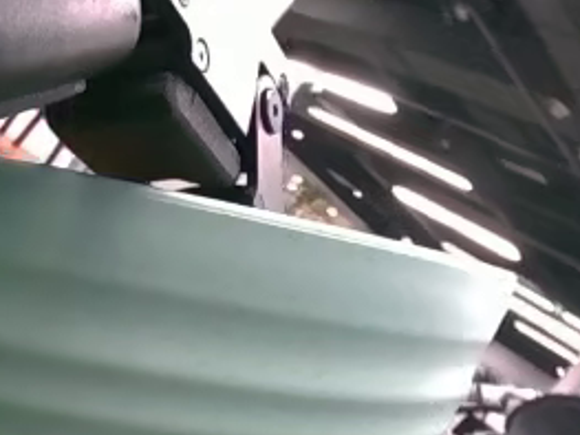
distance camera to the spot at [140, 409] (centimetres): 8.9
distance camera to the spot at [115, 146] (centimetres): 10.1
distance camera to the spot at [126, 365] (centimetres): 8.7
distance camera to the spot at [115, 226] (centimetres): 8.5
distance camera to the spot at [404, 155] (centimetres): 604.7
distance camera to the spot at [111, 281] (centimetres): 8.6
